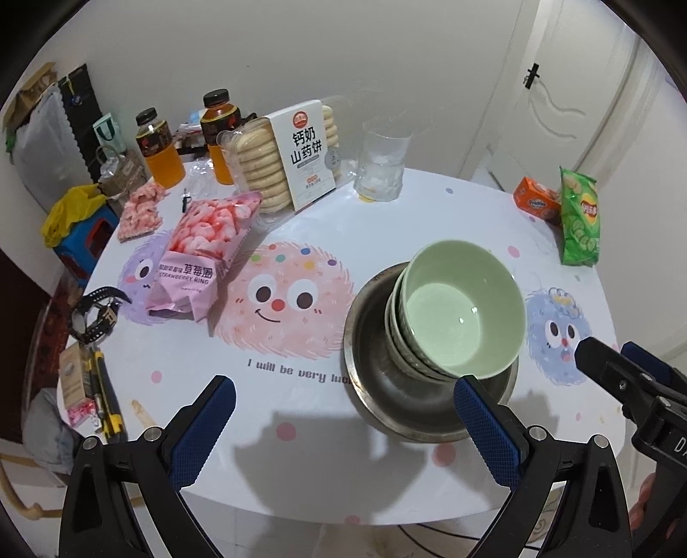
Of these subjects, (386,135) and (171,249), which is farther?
(386,135)

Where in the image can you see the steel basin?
(387, 404)

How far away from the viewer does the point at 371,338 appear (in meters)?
0.267

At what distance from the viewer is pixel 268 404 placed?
0.253m

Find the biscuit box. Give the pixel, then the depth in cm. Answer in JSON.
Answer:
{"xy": [307, 161], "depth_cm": 32.7}

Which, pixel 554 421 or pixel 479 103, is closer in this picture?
pixel 554 421

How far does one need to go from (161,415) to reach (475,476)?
1.201 ft

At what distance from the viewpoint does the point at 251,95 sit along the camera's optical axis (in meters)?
0.730

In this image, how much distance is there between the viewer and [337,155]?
0.365 meters

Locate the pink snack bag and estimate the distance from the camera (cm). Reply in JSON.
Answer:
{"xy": [202, 253], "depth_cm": 25.2}

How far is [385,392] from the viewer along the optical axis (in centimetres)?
26.2

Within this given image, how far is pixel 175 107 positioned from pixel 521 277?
1320mm

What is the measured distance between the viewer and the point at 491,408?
0.079 m

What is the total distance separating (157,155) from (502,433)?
55.2 cm

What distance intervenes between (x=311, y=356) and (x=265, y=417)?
84 mm

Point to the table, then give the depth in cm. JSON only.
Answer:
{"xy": [301, 399], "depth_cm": 25.8}

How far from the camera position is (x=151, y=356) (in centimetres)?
26.1

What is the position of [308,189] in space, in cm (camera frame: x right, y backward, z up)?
(-5.4, -35.7, 16.4)

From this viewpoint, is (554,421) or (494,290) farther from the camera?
(554,421)

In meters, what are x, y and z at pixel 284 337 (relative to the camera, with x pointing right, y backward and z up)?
(-0.068, -0.287, -0.040)

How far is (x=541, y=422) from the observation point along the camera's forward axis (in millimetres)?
250
